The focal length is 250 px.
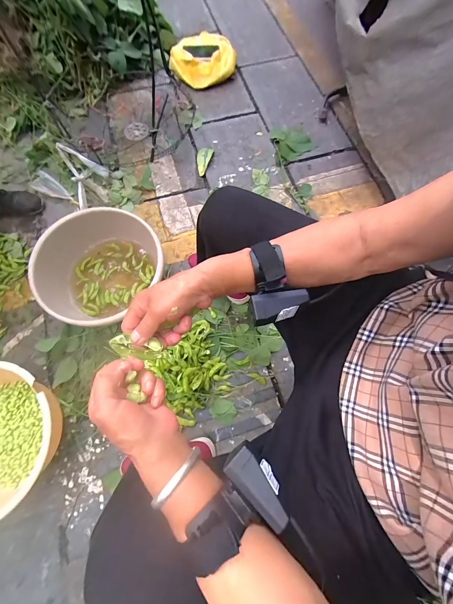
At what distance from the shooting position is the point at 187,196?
910 millimetres

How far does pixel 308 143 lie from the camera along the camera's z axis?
1.00m

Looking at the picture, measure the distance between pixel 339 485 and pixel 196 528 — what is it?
16.5 cm

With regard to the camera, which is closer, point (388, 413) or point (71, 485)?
point (388, 413)

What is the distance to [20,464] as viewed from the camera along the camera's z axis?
637mm

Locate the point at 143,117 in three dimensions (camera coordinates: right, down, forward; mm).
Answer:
(-354, -780, 1054)

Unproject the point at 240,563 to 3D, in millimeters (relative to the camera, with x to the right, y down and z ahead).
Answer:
(11, 206, 196)

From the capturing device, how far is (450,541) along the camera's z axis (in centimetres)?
17.8

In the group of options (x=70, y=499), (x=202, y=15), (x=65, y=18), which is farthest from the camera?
(x=202, y=15)

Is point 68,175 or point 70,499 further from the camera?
point 68,175

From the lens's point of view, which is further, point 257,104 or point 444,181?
point 257,104

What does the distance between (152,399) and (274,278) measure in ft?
0.61

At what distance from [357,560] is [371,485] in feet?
0.22

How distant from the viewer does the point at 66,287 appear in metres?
0.82

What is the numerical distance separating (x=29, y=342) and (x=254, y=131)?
1115mm

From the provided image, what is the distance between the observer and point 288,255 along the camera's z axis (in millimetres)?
285

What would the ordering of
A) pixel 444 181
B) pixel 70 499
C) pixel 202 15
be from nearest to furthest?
pixel 444 181 → pixel 70 499 → pixel 202 15

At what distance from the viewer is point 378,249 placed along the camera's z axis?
0.27m

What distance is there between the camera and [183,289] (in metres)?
0.27

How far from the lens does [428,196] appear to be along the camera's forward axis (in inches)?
8.55

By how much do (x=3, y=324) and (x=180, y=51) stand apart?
3.898ft

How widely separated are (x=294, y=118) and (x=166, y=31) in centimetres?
66.5

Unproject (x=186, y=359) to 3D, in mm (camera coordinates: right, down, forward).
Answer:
(-109, 156, 675)
